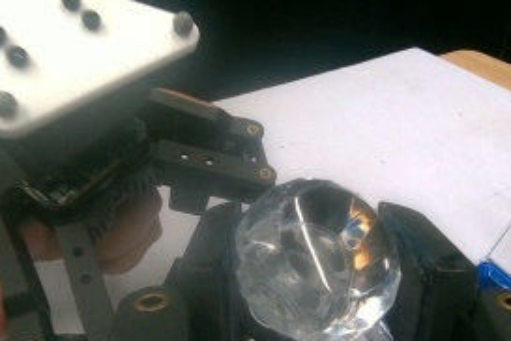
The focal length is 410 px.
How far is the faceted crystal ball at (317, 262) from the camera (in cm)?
9.0
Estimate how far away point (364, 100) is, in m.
0.448
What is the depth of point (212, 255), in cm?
8.0
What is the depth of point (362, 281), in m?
0.084
